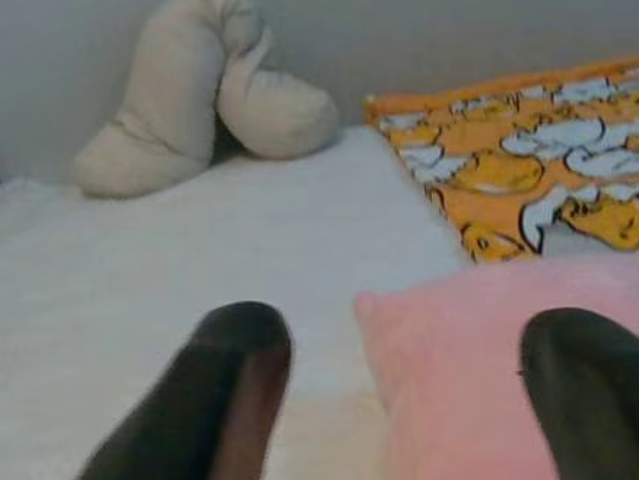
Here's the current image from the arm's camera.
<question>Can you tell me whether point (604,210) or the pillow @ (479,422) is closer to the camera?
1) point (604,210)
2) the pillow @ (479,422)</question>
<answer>2</answer>
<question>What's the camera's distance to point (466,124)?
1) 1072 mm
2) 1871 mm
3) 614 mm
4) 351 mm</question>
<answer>1</answer>
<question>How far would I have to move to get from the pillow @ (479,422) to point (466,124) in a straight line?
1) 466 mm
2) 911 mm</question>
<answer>2</answer>
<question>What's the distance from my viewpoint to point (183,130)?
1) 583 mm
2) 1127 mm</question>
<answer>2</answer>
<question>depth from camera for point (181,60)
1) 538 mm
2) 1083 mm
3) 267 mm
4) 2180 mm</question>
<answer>2</answer>
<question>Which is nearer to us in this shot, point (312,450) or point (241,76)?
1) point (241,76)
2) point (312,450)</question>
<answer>2</answer>
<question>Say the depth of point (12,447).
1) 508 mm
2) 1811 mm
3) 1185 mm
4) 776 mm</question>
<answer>1</answer>
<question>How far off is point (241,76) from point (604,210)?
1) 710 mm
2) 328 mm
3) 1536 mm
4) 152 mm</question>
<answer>1</answer>
